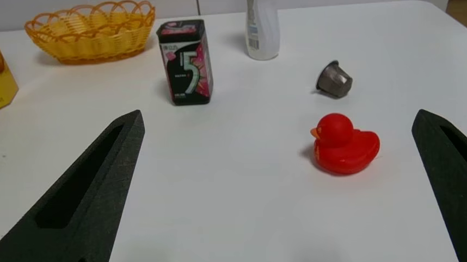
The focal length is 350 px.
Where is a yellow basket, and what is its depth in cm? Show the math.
Location: (87, 34)
Edge pixels: (34, 41), (152, 25)
Span in pixels = √((152 − 34)² + (41 − 25)²) = 119 px
Real span ≈ 15.9 cm
Depth = focal length × real span / span in pixels = 350 × 15.9 / 119 = 46.8 cm
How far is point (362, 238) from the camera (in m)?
0.237
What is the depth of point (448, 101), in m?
0.360
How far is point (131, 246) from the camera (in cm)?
24.6
